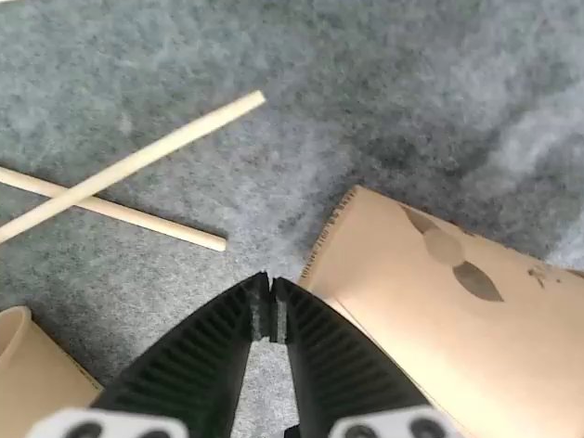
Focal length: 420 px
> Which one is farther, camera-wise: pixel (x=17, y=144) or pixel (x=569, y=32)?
pixel (x=17, y=144)
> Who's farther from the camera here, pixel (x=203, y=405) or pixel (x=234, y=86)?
pixel (x=234, y=86)
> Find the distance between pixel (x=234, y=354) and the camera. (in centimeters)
approx. 10.1 cm
